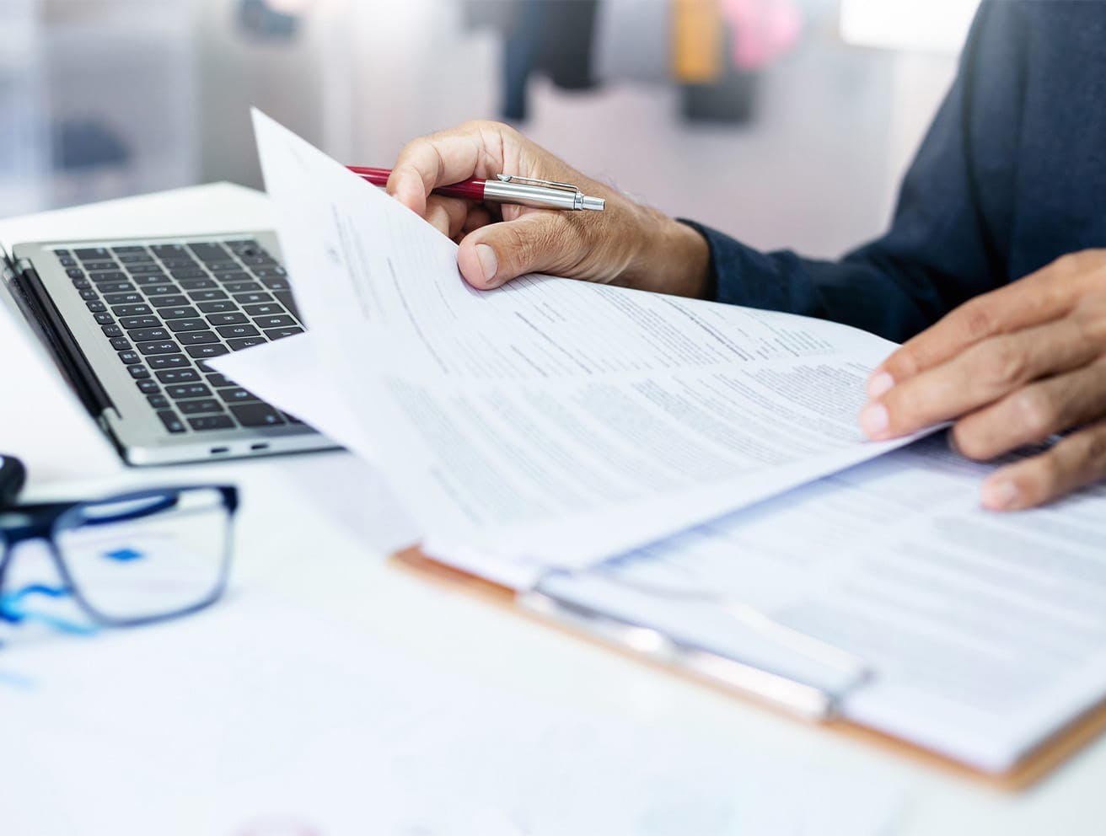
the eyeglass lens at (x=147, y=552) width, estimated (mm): 57
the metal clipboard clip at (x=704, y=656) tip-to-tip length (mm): 112
